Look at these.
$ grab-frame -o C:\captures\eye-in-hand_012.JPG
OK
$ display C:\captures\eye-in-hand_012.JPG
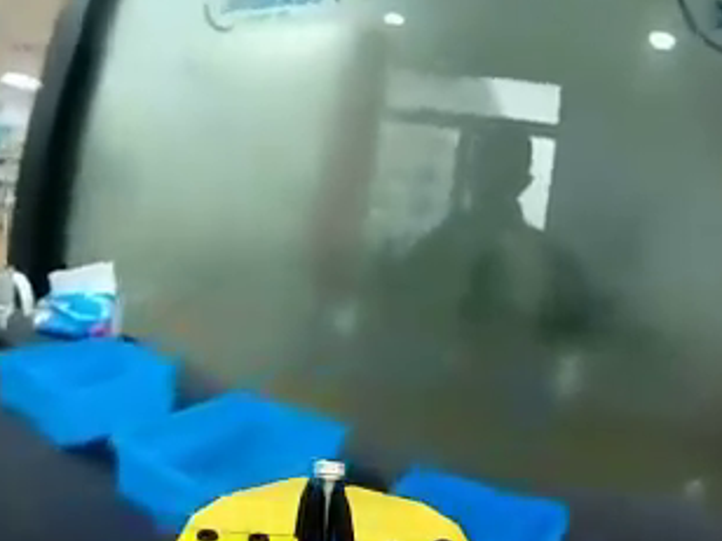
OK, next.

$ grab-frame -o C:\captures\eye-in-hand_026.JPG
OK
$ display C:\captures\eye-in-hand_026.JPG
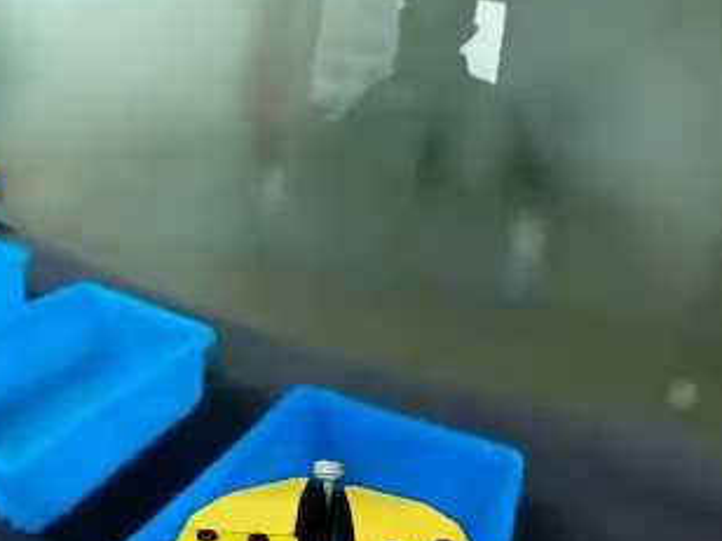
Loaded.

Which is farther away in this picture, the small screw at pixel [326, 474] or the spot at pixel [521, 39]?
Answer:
the spot at pixel [521, 39]
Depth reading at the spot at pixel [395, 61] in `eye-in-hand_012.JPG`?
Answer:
53.9 centimeters
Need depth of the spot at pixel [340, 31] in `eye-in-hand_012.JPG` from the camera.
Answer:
56.7 centimeters
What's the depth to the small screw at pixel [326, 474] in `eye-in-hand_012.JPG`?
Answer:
11.7 centimeters
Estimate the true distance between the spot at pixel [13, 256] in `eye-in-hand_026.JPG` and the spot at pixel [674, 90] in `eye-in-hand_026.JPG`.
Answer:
52.4 centimeters
